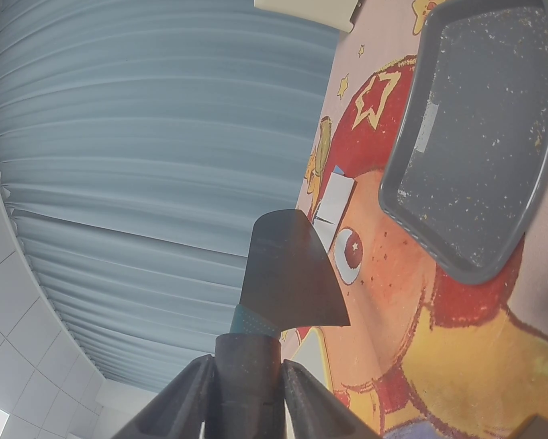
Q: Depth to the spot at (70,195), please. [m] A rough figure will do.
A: Approx. 0.92 m
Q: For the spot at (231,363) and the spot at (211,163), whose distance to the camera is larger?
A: The spot at (211,163)
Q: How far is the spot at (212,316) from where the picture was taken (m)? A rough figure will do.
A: Approx. 1.39 m
